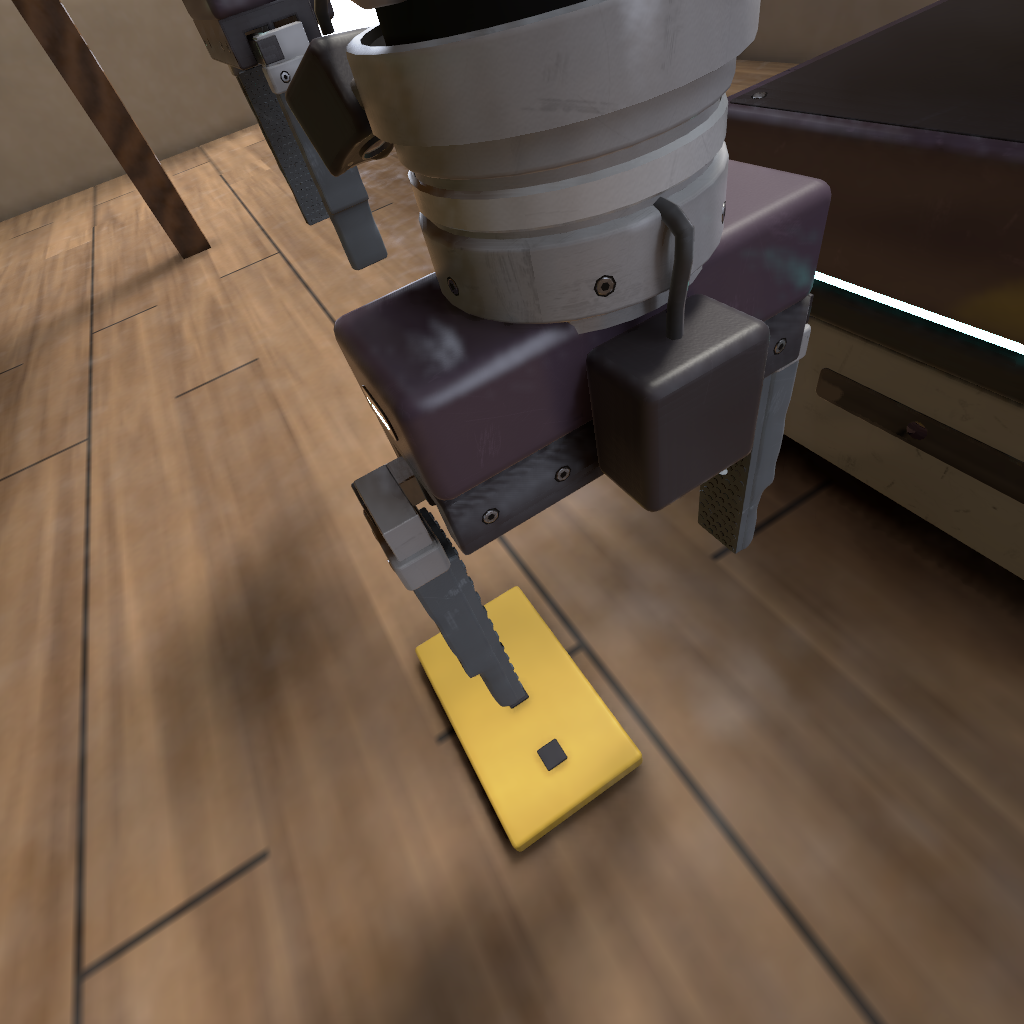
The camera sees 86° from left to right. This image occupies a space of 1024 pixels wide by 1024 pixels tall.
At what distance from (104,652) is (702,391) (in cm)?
56.0

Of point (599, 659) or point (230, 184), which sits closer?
point (599, 659)

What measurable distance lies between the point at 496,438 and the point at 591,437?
28 mm

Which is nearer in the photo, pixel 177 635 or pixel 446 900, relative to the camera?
pixel 446 900

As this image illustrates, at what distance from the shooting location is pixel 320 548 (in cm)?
50.3

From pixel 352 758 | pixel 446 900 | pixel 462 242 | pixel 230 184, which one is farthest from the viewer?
pixel 230 184

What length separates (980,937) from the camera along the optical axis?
0.826 feet

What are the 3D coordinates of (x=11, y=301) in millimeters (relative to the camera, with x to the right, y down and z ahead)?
(-1087, -457, 1181)

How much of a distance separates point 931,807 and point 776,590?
0.143 meters

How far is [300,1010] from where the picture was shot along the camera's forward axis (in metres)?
0.287

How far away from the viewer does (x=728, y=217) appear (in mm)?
119

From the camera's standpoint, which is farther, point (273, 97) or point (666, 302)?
point (273, 97)

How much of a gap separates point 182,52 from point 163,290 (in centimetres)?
130.0

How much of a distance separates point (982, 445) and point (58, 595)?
0.753m

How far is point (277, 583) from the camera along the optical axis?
486mm

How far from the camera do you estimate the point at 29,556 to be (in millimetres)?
586

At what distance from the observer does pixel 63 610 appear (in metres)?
0.521

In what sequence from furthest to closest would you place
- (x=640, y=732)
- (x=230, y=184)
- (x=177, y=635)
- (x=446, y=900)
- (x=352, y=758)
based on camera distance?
(x=230, y=184) > (x=177, y=635) > (x=352, y=758) > (x=640, y=732) > (x=446, y=900)

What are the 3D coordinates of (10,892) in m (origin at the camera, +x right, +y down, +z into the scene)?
(-0.330, 0.251, 0.358)

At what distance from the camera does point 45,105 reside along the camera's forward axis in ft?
5.389

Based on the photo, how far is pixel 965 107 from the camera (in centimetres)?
26.4

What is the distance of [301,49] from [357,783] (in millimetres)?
419

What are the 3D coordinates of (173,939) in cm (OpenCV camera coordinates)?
(-20.0, 25.2, 32.1)
